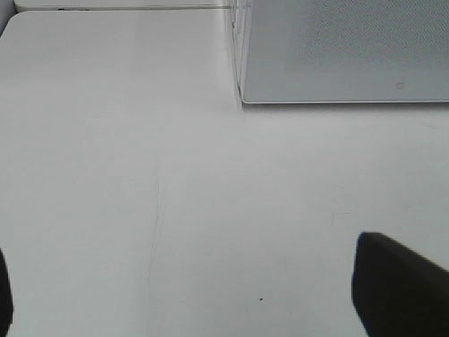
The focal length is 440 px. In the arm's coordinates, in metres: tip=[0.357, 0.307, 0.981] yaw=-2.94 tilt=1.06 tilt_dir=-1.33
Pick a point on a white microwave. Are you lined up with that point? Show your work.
White microwave: pixel (356, 39)
Where the gripper would land if it went straight down: below the picture
Error right in the picture ~ 0.175 m
Error up in the picture ~ 0.346 m
Picture right, in the arm's axes = (cos(yaw), sin(yaw)) = (cos(-2.94), sin(-2.94)) = (-0.980, -0.200)
Picture up, in the arm's axes = (-sin(yaw), cos(yaw)) = (0.200, -0.980)
Move = error right * picture right + error up * picture up = 0.175 * (-0.980, -0.200) + 0.346 * (0.200, -0.980) = (-0.102, -0.374) m
Target = tip + move = (0.357, 0.307) + (-0.102, -0.374) = (0.255, -0.067) m
Distance to move = sqrt((-0.102)**2 + (-0.374)**2) = 0.388 m
Lined up (within 0.02 m)? 0.388 >= 0.02, so no
